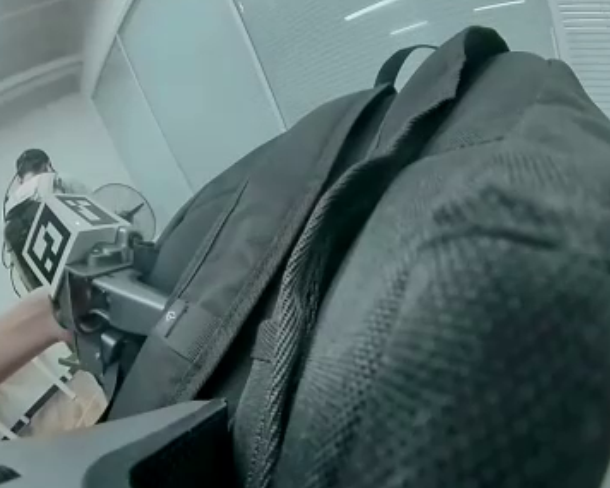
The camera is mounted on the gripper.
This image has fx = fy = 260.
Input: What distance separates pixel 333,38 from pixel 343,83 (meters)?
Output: 0.172 m.
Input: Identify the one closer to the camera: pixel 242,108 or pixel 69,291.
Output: Pixel 69,291.
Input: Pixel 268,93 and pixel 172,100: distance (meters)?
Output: 0.831 m.
